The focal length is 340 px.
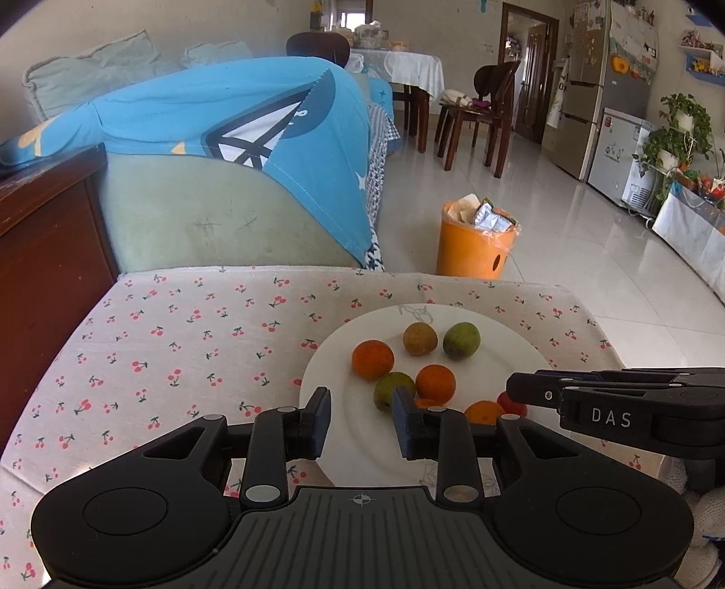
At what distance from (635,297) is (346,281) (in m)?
1.303

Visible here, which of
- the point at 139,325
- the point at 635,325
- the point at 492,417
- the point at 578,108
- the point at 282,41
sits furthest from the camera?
the point at 578,108

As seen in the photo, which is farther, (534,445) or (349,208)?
(349,208)

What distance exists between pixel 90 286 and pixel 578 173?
3201 millimetres

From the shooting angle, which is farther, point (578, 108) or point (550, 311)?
point (578, 108)

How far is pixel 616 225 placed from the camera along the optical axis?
1666 mm

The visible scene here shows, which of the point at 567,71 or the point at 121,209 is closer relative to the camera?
the point at 121,209

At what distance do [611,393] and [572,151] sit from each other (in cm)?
323.9

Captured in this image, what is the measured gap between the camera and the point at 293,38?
56.17 inches

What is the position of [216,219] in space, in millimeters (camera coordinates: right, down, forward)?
(-158, -100, 327)

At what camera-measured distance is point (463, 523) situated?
0.169 feet

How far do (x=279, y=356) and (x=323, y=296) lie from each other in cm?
8.7

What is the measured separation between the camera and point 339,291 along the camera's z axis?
0.347m

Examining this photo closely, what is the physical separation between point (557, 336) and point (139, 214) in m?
0.482

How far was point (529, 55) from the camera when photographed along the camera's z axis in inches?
134.89

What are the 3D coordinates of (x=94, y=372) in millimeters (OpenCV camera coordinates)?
(-246, 53, 233)

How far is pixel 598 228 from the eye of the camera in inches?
61.62

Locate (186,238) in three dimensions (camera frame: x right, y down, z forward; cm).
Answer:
(-20.2, -8.6, 34.0)

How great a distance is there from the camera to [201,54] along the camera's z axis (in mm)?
689

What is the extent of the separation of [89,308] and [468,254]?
2.381 feet

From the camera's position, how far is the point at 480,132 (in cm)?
280.3

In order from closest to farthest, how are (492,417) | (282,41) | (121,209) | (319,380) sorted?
(492,417), (319,380), (121,209), (282,41)

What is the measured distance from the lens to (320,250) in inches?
13.88
